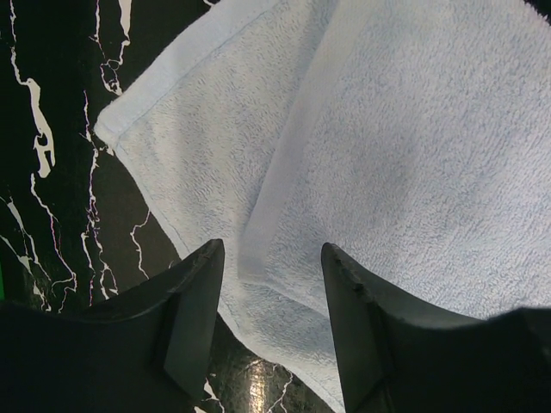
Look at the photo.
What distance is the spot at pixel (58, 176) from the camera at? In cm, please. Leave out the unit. 18.6
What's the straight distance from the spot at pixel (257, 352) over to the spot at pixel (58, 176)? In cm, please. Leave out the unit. 14.9
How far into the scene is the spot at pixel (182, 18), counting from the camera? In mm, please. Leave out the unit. 150
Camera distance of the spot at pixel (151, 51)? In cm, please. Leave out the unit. 15.7
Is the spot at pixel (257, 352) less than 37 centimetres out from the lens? Yes
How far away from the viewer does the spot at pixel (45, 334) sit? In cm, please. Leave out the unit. 4.1
